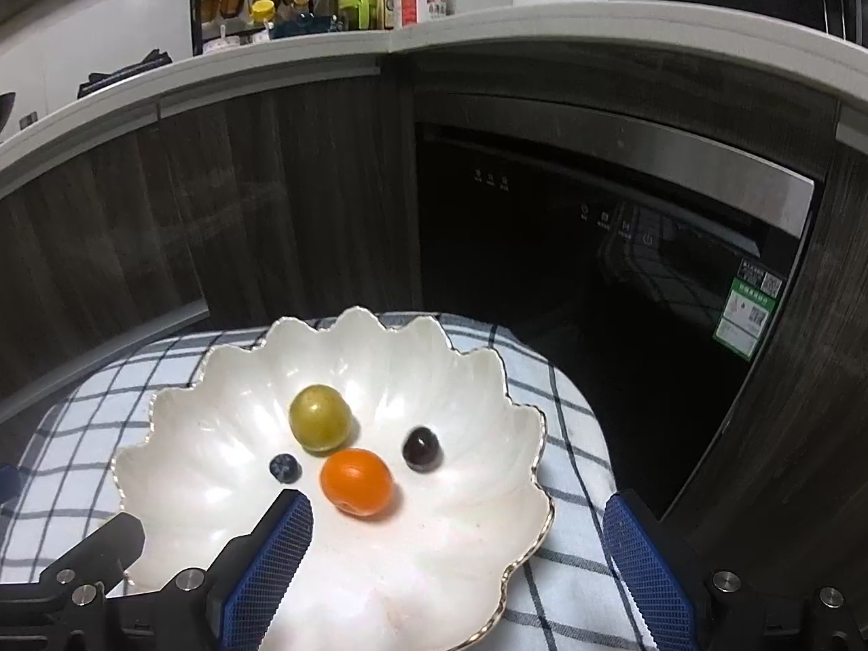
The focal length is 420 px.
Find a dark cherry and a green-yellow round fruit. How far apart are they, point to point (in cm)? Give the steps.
Dark cherry: pixel (420, 449), depth ≈ 28.3 cm
Green-yellow round fruit: pixel (320, 419), depth ≈ 28.6 cm
Difference in the image plane ≈ 7.5 cm
Depth difference = 28.6 - 28.3 = 0.3 cm
Straight-line distance = √(difference in the image plane² + depth difference²) = √(7.5² + 0.3²) = 7.5 cm
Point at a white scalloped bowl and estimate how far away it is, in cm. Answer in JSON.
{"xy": [208, 451], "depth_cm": 28.5}
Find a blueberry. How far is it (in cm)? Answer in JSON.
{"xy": [284, 468], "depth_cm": 27.9}
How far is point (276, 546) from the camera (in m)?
0.09
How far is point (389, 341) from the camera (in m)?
0.33
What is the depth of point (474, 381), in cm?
29.2
